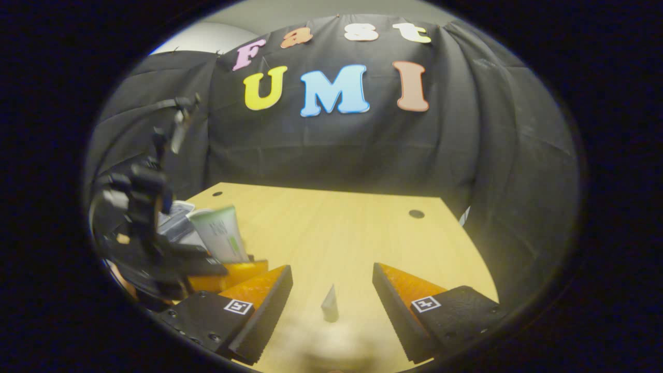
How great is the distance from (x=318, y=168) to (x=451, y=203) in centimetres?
66.6

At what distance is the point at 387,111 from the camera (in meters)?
0.585

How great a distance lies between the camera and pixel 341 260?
320 millimetres

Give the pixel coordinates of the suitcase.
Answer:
[176,217]

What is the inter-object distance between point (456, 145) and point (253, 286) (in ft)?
2.629

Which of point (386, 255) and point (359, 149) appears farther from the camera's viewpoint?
point (359, 149)

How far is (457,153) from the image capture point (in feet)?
1.795

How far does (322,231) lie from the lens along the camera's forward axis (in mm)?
419

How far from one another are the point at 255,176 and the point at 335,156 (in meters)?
0.488

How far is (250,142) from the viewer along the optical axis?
31.72 inches

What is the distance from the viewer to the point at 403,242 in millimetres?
360

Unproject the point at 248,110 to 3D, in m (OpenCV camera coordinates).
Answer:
(-0.473, -0.520, 0.742)

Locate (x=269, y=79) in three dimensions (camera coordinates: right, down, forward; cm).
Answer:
(-34.1, -68.6, 64.9)

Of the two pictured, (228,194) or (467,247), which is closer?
(467,247)

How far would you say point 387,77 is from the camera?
0.520m

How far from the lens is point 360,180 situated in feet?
2.375

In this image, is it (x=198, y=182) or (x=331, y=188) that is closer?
(x=331, y=188)

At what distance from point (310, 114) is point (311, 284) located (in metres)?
0.725
